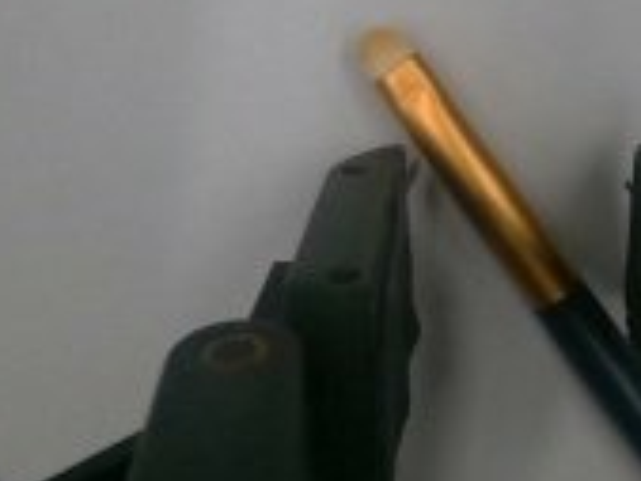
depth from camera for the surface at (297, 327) 6.9 centimeters
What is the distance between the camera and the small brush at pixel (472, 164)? 9.9 centimeters
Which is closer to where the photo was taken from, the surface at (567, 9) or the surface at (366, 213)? the surface at (366, 213)
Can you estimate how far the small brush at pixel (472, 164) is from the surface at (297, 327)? 4.0 centimeters
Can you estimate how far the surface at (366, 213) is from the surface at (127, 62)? 4.5 centimeters
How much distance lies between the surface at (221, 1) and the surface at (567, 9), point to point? 4.4 centimeters
